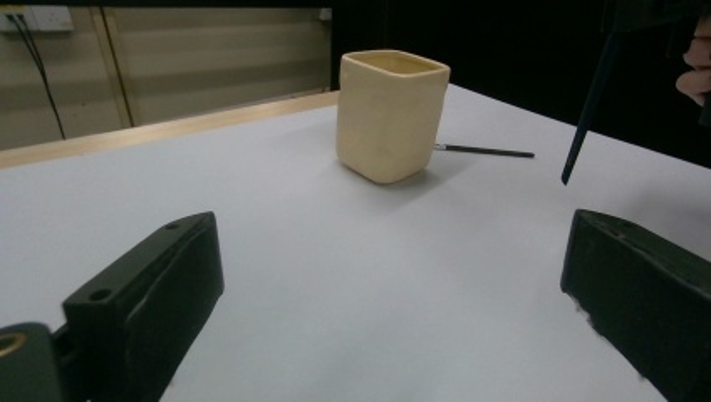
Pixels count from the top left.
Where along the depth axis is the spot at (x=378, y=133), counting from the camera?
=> 324 mm
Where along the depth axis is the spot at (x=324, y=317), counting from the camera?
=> 222 mm
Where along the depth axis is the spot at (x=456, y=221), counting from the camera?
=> 321 mm
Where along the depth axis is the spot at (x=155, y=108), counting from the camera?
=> 1380 mm
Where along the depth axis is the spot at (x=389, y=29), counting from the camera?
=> 1257 mm
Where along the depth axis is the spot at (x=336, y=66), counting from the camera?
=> 1434 mm
